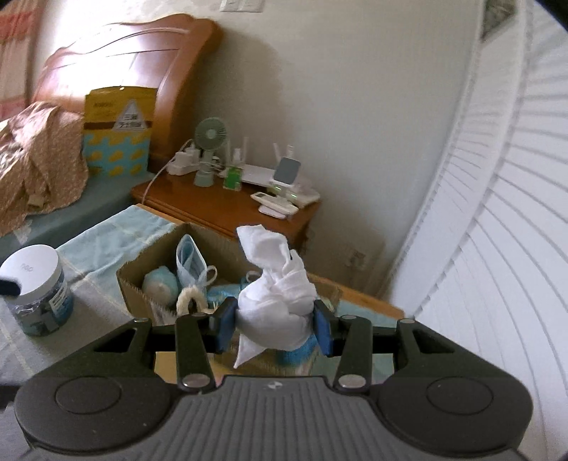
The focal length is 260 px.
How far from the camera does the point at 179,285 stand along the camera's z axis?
0.959 feet

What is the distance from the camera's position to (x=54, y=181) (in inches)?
22.85

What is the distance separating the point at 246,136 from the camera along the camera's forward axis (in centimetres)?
91.3

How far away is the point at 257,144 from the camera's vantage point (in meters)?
0.910

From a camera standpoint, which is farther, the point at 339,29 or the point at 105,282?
the point at 339,29

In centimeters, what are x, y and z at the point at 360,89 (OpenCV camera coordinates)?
(26.9, -48.6, 70.7)

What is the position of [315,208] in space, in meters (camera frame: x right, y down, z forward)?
(0.129, -0.112, 0.841)

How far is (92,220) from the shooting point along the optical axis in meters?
0.609

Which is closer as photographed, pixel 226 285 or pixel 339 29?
pixel 226 285

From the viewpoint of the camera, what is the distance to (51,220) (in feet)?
1.687

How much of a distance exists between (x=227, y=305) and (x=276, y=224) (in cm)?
56.5

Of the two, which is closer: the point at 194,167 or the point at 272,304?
the point at 272,304

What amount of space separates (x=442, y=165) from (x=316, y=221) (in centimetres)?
48.7

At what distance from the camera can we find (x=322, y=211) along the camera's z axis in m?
0.933

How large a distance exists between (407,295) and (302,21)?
914 millimetres

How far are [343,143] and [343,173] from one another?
10.1cm

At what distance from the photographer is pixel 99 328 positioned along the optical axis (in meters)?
0.254

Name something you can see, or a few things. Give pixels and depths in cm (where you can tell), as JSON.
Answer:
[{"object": "wooden nightstand", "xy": [220, 205], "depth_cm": 69.8}, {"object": "small green fan", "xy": [209, 135], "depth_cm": 72.3}, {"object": "cream ring-shaped puff", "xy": [190, 299]}, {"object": "light blue face mask", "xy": [190, 261], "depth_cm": 31.7}, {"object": "cardboard box", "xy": [134, 283]}, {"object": "white-lidded jar", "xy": [38, 287]}]
